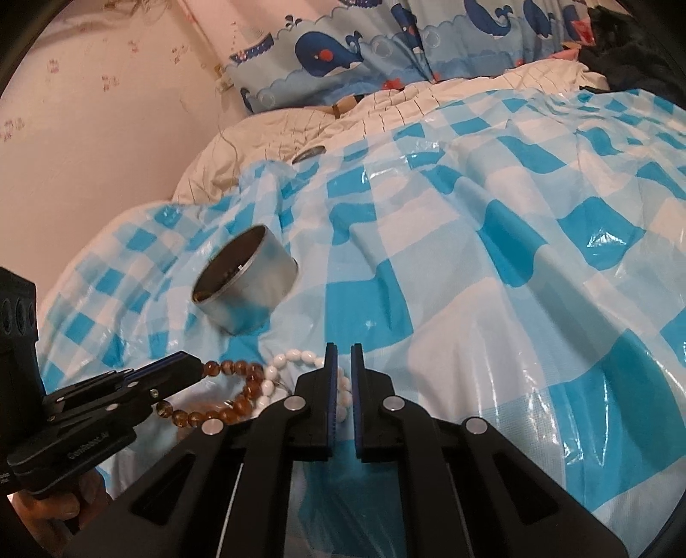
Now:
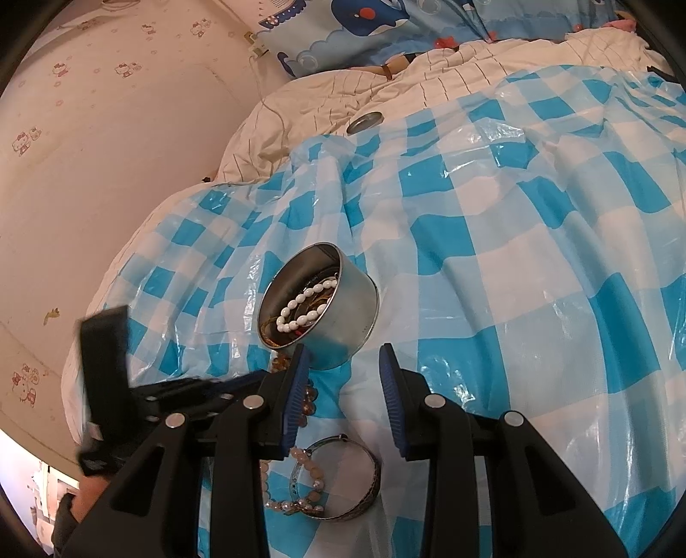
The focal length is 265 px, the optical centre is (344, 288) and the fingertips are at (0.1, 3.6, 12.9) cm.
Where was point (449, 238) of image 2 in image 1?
[359, 217]
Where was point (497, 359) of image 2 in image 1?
[393, 282]
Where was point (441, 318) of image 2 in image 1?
[346, 266]
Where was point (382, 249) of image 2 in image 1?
[304, 235]
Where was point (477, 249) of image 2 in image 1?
[378, 217]
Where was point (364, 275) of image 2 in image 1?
[287, 255]
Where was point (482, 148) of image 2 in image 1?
[399, 158]
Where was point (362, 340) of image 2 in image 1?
[282, 299]
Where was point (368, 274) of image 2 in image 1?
[292, 256]
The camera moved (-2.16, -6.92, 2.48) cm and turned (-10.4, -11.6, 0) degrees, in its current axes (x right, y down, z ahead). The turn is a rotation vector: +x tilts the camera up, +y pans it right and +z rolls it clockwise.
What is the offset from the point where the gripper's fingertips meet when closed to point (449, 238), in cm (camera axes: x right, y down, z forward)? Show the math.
Same point in image 1: (359, 217)
Lens distortion: small
Corrected for the turn = (359, 217) rotated by (10.4, 11.6, 0) degrees = (417, 158)
Disparity in y = 158 - 238 = -80 px
Pixels from centre = 158 - 288 = -130 px
Depth = (focal length × move down - pixels from centre × move ahead) / disparity = (265 × (-6.92) - (-130) × 2.48) / (-80) = (-1833.8 - (-322.4)) / (-80) = -1511.4 / (-80) = 18.9 cm
Right of the camera ≈ 8.0 cm
Down from the camera ≈ -3.8 cm
Offset = (right, down, depth) - fingertips = (8.0, -3.8, 18.9) - (0.1, 3.6, 12.9) = (7.9, -7.4, 6.0) cm
Would the fingertips close on that exact spot? no
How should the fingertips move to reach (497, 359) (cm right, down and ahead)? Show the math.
Same point in image 1: (393, 282)
Lens distortion: too large to triangulate
Depth by eye ≈ 12.2 cm
Right of the camera ≈ 8.3 cm
Down from the camera ≈ 3.8 cm
Offset = (right, down, depth) - fingertips = (8.3, 3.8, 12.2) - (0.1, 3.6, 12.9) = (8.2, 0.2, -0.7) cm
Would the fingertips close on that exact spot? no
